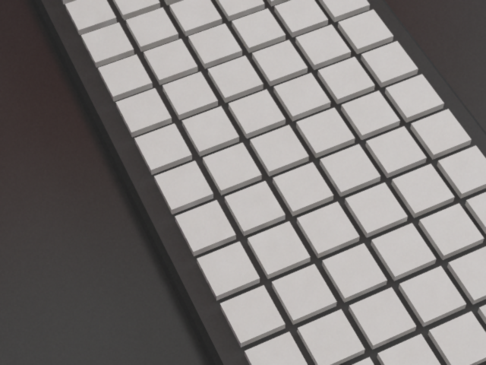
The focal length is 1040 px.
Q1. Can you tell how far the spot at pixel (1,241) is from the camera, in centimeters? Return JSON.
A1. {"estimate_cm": 37.9}

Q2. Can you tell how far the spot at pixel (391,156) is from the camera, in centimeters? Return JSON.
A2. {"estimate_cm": 37.8}

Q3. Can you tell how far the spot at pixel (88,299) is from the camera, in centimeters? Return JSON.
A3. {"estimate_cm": 36.5}

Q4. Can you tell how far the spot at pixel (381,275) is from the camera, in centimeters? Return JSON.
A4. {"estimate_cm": 34.9}

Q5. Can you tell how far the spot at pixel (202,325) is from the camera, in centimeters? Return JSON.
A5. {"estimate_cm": 34.3}

